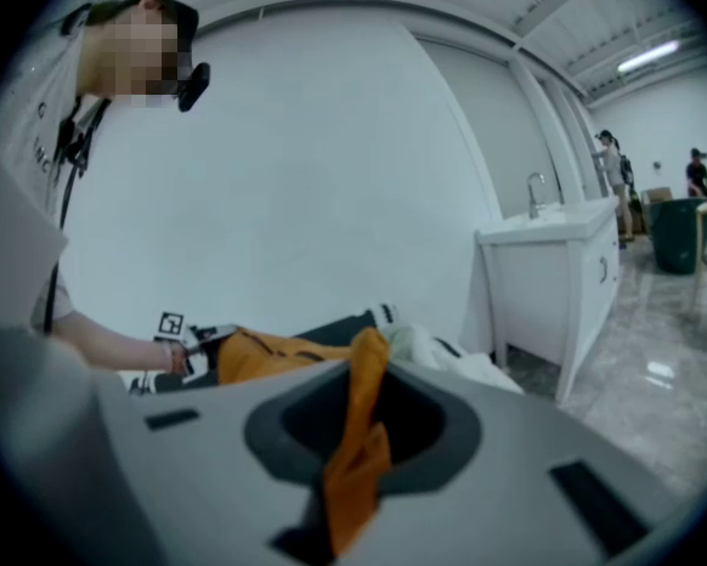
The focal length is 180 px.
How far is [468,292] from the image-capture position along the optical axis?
0.808 meters

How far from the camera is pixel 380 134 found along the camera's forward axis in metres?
0.655

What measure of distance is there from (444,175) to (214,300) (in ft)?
3.803

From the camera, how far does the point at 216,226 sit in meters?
0.631

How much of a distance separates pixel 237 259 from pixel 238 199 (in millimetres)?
238

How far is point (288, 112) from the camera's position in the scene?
1.937ft

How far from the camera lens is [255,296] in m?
0.689

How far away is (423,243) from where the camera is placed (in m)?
0.745

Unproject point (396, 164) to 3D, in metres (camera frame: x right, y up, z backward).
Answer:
(0.182, 0.511, -0.684)

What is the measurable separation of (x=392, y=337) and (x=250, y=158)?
869mm

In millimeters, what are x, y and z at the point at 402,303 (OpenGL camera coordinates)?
(211, -88, -768)

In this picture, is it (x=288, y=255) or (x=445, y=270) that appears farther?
(x=445, y=270)

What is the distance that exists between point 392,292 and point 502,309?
2.029 feet

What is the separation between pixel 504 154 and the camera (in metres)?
0.931

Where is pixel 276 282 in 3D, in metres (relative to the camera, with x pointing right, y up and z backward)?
(-0.302, 0.000, -0.691)

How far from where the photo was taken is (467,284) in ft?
2.630

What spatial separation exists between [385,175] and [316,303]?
601mm

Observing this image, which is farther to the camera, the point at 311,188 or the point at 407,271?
the point at 407,271

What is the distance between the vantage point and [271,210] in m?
0.651

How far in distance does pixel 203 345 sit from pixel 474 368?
22.89 inches

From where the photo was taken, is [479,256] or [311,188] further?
[479,256]
